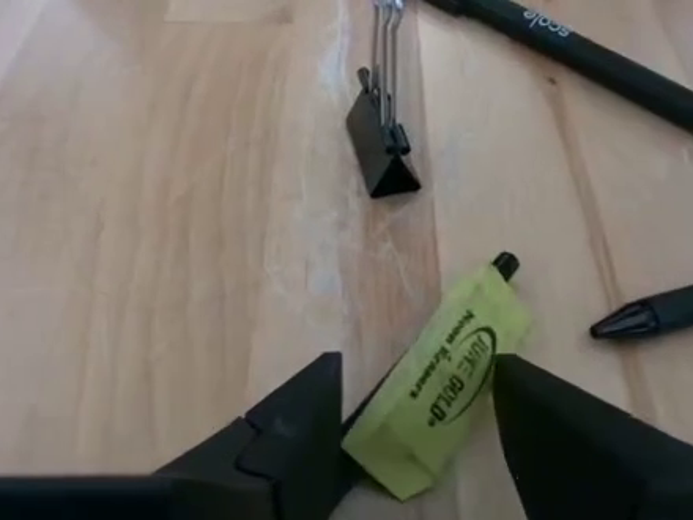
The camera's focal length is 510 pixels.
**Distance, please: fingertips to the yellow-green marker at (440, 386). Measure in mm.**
7mm

